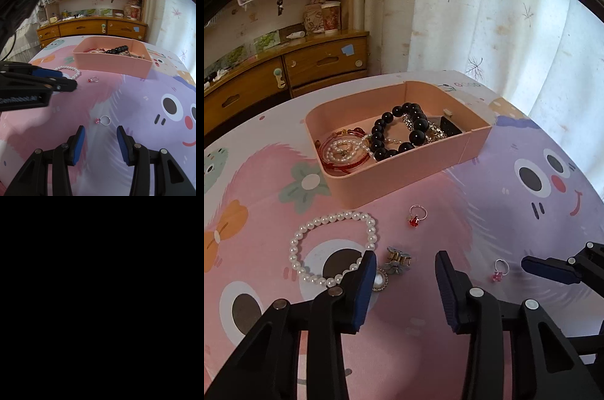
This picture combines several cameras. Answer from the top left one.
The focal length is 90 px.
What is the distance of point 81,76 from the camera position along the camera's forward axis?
0.200 metres

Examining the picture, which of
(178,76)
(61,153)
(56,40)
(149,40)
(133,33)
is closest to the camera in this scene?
(61,153)

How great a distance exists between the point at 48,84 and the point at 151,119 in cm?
16.0

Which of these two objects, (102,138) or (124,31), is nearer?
(102,138)

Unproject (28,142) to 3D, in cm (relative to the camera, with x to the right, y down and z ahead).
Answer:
(-12.9, 7.7, 11.7)

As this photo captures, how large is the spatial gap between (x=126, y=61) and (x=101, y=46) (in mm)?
147

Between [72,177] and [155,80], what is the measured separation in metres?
0.254

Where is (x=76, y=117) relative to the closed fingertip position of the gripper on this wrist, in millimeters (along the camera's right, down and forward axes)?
(-39, -13, 18)

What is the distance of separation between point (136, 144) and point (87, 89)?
0.437 feet

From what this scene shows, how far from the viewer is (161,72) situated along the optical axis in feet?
0.685

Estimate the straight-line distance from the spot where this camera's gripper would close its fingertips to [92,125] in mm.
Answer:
17

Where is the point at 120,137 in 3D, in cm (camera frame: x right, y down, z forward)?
(2.5, 4.5, 9.6)

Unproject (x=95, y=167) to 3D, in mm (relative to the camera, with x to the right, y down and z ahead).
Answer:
(-4, 94, 100)

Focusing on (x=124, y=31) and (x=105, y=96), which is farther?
(x=124, y=31)

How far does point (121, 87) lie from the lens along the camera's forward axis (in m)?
0.178

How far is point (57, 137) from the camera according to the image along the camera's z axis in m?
0.125

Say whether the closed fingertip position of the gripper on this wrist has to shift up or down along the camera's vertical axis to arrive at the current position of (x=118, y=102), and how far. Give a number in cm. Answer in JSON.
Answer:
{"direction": "up", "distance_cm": 3.7}

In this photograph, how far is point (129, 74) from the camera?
0.641ft

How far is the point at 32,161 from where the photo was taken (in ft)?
0.149

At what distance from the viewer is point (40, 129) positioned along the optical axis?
5.22 inches

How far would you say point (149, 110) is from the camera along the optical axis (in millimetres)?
146

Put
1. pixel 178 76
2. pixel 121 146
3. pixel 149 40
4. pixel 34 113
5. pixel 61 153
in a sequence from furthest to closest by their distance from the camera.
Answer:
1. pixel 149 40
2. pixel 178 76
3. pixel 34 113
4. pixel 121 146
5. pixel 61 153

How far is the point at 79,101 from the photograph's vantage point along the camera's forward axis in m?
0.162

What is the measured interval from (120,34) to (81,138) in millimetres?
864

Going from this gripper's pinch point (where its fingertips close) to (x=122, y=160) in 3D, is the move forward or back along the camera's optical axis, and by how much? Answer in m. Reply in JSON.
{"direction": "back", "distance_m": 0.024}

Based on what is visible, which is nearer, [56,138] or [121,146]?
[121,146]

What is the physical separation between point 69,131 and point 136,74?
0.578 feet
